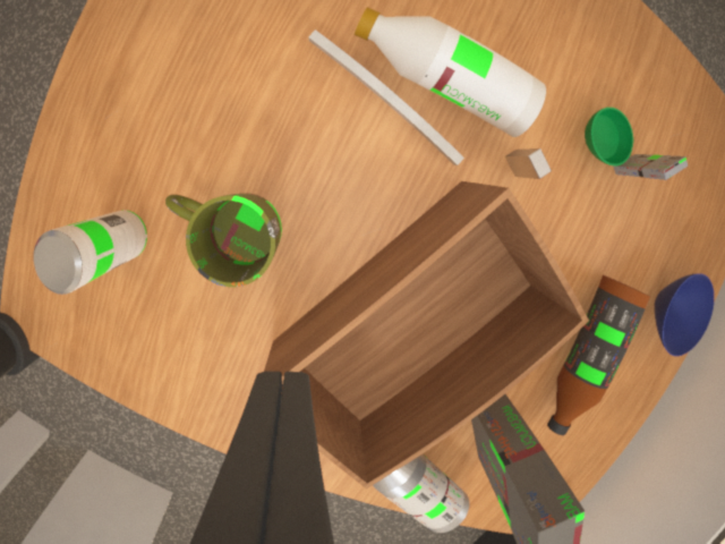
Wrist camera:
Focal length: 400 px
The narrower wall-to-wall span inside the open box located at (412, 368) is 13.5 cm.
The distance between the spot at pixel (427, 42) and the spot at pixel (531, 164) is 14.4 cm.
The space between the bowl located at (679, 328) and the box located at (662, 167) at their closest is 14.5 cm.
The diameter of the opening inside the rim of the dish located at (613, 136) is 6.1 cm.
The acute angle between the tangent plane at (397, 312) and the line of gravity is 90°.
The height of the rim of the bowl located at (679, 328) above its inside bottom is 5.5 cm.
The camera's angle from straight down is 16°.
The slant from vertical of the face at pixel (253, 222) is 90°.
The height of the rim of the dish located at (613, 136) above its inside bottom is 1.9 cm.
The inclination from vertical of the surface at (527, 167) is 1°.
